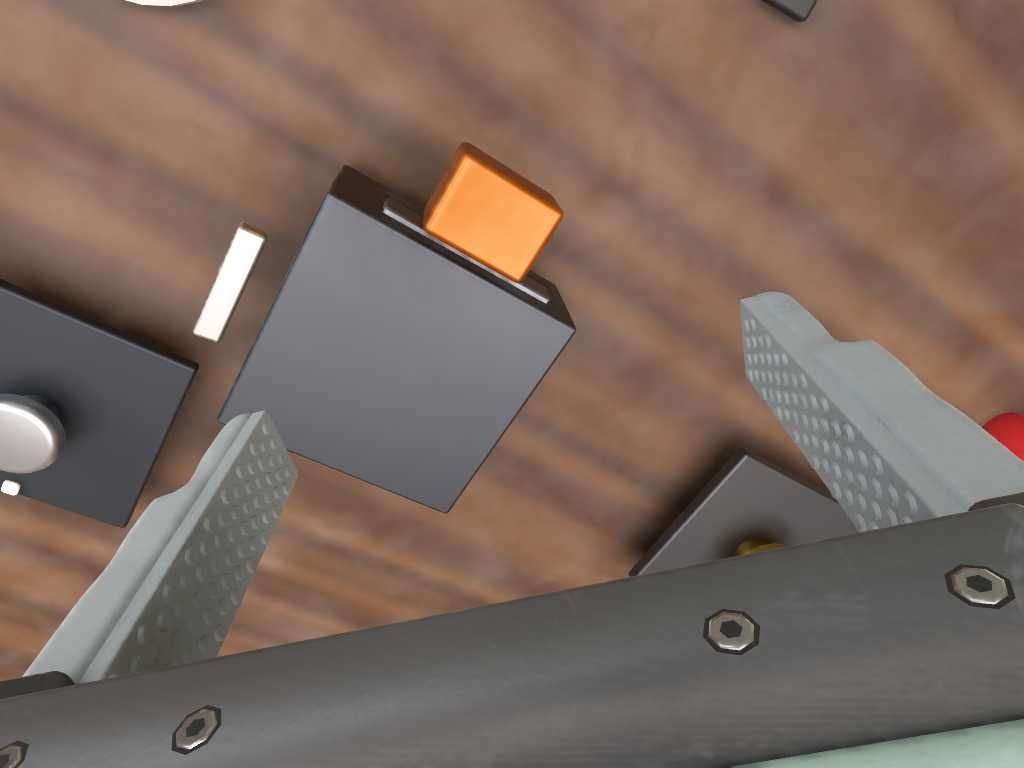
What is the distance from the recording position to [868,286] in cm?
38.3

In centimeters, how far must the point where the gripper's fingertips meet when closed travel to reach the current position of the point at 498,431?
16.0

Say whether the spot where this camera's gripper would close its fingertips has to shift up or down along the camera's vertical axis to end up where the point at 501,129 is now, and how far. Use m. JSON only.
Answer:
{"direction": "up", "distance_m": 0.127}

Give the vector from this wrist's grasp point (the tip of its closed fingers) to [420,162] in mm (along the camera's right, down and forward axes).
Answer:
(-44, -112, 169)

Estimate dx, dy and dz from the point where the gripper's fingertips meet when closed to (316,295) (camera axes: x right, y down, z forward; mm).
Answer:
(-79, -39, 116)

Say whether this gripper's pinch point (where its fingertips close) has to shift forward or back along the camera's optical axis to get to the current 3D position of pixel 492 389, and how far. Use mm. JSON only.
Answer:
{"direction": "forward", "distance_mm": 147}

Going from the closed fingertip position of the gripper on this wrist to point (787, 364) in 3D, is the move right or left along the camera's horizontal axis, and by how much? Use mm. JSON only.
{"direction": "right", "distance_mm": 53}

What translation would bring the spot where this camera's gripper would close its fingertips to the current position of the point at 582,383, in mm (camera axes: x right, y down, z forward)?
(45, -2, 241)

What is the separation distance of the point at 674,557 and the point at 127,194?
0.38m

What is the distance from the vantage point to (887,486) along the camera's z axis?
8.9 centimetres

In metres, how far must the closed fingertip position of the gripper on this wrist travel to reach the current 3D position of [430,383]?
0.15

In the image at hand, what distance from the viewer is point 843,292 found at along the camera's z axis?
0.38 m

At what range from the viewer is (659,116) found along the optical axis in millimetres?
324

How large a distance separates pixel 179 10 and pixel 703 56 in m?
0.24

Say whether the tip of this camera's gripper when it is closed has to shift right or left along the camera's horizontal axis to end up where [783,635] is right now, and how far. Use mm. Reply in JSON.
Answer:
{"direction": "right", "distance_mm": 25}

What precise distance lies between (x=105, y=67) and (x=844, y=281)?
395mm

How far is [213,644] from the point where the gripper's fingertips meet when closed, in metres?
0.08

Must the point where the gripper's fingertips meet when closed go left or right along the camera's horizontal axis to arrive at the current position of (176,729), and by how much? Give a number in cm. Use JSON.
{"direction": "left", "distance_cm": 3.0}

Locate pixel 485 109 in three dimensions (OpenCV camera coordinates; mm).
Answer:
(-13, -133, 313)

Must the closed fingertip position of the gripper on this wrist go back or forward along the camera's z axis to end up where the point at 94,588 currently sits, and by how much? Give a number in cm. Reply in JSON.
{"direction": "back", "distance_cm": 4.6}
